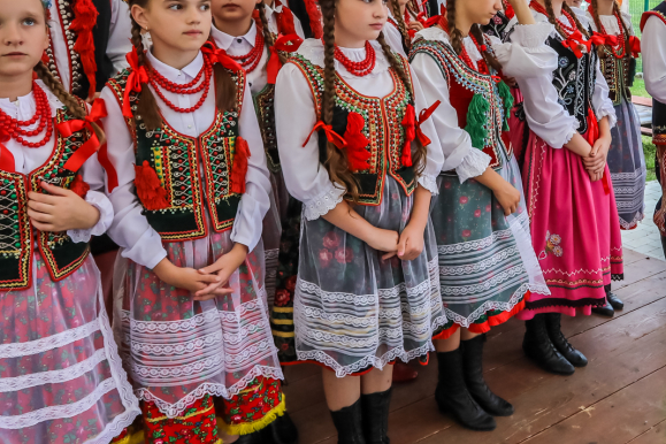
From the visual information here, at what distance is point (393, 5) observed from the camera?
2.49m

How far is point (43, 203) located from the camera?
1613 mm

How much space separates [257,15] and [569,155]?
126cm

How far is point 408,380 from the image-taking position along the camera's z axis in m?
2.79

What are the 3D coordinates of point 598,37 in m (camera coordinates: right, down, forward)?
(1.07, -0.74, 2.81)

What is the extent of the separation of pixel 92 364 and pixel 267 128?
90cm

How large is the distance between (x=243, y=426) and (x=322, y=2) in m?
1.15

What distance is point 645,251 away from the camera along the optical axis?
385cm

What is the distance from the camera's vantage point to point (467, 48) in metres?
2.35

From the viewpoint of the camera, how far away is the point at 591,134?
9.03ft

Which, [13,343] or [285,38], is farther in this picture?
[285,38]

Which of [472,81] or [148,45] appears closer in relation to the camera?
[148,45]

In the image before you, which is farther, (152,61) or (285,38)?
(285,38)

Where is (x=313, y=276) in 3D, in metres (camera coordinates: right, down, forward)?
(-0.05, 0.15, 2.06)

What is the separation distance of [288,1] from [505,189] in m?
1.21

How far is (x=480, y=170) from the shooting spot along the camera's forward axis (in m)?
2.24

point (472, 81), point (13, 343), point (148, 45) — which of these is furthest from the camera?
point (472, 81)

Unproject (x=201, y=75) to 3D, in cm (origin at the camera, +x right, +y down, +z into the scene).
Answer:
(-33, -37, 188)

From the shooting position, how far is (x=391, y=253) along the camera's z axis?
2030mm

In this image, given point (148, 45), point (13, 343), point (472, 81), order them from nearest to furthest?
point (13, 343) → point (148, 45) → point (472, 81)

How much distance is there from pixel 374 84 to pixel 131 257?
0.78 metres

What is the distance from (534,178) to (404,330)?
939 millimetres

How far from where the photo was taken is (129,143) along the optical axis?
1.82 meters
